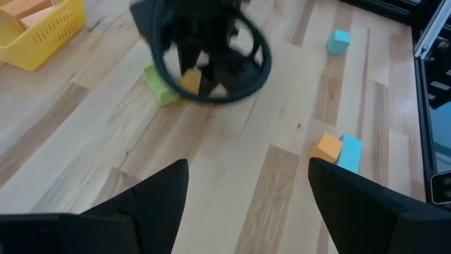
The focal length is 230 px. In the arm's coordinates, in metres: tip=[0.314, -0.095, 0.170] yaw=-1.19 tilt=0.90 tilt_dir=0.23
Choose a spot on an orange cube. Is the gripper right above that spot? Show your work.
Orange cube: at (188, 80)
Spot straight below the gripper: (208, 225)
Offset right in the image ≈ -0.040 m
Offset up in the image ≈ 0.186 m
Image right, in the arm's axes = (cos(yaw), sin(yaw)) = (cos(-1.19), sin(-1.19)) = (0.372, -0.928)
Image up, in the arm's axes = (-sin(yaw), cos(yaw)) = (0.928, 0.372)
Move = offset right × image right + offset up × image up = -0.040 × (0.372, -0.928) + 0.186 × (0.928, 0.372) = (0.158, 0.106) m
New position = tip + move = (0.314, -0.095) + (0.158, 0.106) = (0.472, 0.011) m
Length of the move = √(0.158² + 0.106²) = 0.190 m
Lined up (within 0.02 m)? 0.190 ≥ 0.02, so no
